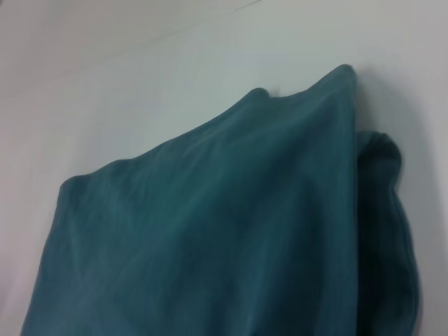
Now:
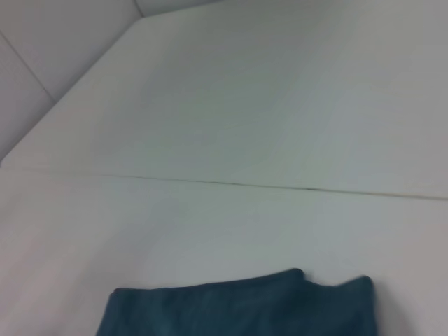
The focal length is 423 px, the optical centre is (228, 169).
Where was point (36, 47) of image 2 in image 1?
out of view
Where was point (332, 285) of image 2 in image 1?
[302, 91]
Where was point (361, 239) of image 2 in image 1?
[329, 27]
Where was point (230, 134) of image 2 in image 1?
out of view
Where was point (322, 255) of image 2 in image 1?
[284, 63]
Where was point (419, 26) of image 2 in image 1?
out of view
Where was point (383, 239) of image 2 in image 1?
[356, 16]
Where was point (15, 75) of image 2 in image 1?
out of view
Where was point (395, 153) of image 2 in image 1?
out of view
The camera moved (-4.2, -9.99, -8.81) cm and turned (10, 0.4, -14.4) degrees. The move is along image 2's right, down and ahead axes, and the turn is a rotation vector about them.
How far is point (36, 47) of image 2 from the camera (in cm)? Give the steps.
Match in image 1: out of view, so can't triangulate
Depth by eye ≈ 101.4 cm
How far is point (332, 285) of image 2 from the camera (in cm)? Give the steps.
Match in image 1: (302, 91)
Lens distortion: small
Corrected for the turn = (302, 91) rotated by (-10, -0.4, 14.4) degrees = (306, 185)
Shift in y = 185 - 285 = -100 px
Pixels from centre = 185 - 169 = 16 px
Depth = (focal length · move down - pixels from centre · move ahead) / shift = (423 · (-9.99) - 16 · (-8.81)) / (-100) = (-4225.77 - (-140.96)) / (-100) = -4084.81 / (-100) = 40.8 cm
